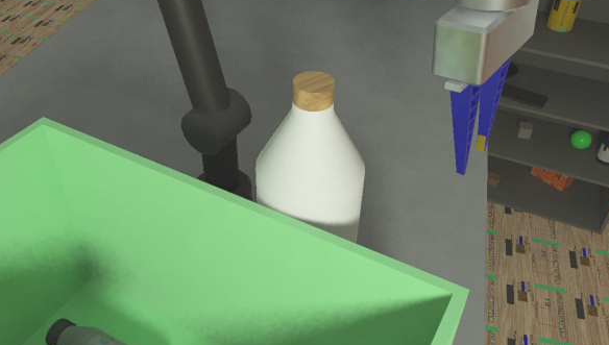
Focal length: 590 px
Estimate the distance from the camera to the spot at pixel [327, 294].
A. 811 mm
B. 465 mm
B.
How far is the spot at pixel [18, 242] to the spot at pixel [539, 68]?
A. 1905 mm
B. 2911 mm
A.
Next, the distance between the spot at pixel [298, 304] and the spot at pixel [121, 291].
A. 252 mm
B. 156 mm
A.
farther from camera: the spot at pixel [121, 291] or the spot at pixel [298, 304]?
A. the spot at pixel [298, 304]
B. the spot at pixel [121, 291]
B.
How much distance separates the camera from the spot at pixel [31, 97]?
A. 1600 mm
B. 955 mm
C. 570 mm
B.
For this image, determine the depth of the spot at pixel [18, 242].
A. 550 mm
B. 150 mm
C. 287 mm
A.
